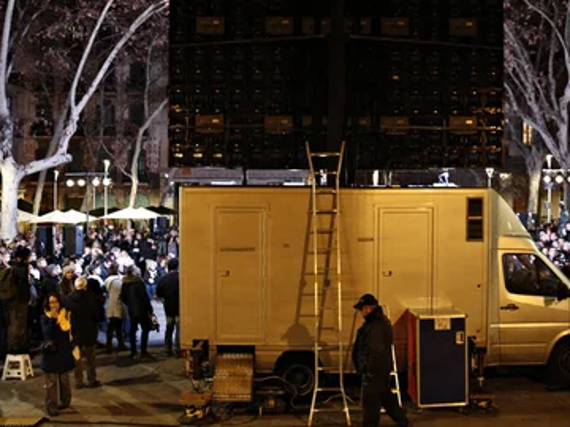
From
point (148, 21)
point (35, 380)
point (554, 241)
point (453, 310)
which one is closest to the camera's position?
point (453, 310)

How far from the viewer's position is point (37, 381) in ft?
40.0

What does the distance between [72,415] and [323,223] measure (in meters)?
4.05

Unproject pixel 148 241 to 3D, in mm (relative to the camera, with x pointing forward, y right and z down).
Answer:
(25528, -4382, 885)

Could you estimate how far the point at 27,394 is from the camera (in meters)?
11.4

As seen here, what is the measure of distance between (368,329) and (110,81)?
5255 cm

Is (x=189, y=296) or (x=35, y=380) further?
(x=35, y=380)

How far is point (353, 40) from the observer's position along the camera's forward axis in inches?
427

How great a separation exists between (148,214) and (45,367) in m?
14.7

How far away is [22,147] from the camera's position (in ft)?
180

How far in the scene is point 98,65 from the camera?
47.2 metres

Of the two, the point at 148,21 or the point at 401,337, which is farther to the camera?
the point at 148,21

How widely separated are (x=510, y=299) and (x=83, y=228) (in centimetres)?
1774

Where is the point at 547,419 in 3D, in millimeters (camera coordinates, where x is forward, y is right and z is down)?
(9587, 3268, 2580)

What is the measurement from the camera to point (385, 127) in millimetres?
11035

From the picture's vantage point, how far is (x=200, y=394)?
9.79 metres

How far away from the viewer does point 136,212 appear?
981 inches

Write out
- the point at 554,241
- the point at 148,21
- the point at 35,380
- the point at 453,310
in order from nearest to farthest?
1. the point at 453,310
2. the point at 35,380
3. the point at 554,241
4. the point at 148,21

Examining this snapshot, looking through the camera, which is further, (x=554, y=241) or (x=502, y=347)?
(x=554, y=241)

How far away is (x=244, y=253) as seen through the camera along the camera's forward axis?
991cm

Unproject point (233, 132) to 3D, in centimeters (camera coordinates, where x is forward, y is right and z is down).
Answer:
(1119, -73, -117)

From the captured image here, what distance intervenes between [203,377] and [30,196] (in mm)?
52824

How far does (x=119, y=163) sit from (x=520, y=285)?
3786cm
